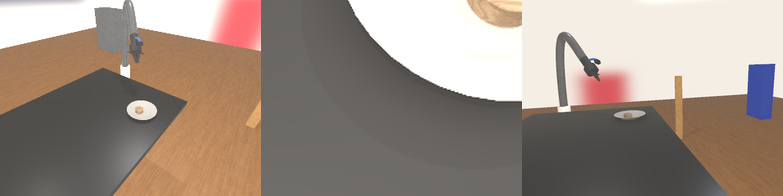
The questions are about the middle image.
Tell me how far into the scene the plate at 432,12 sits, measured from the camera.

~39.2cm

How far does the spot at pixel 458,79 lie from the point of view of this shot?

~35.7cm

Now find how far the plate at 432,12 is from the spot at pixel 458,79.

~5.7cm

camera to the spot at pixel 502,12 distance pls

~37.9cm

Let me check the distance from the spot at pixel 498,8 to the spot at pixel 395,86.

~7.9cm

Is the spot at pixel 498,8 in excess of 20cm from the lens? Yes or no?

yes

